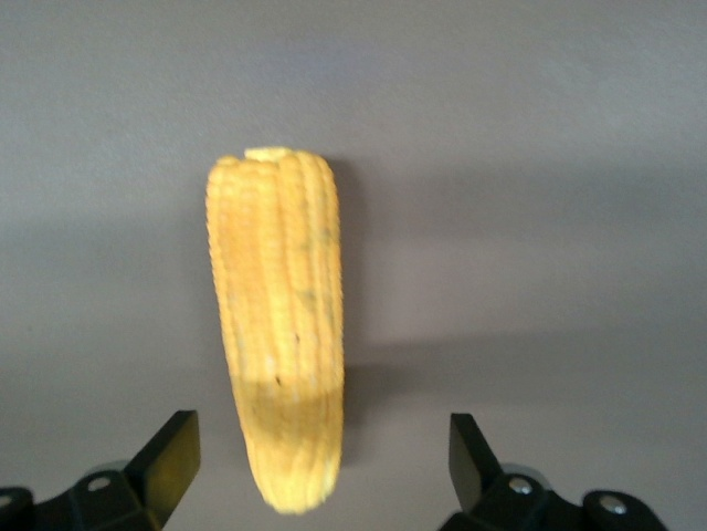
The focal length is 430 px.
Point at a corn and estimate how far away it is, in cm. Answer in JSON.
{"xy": [283, 353], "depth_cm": 15.8}
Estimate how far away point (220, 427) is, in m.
0.222
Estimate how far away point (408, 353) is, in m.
0.205
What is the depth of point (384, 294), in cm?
19.8
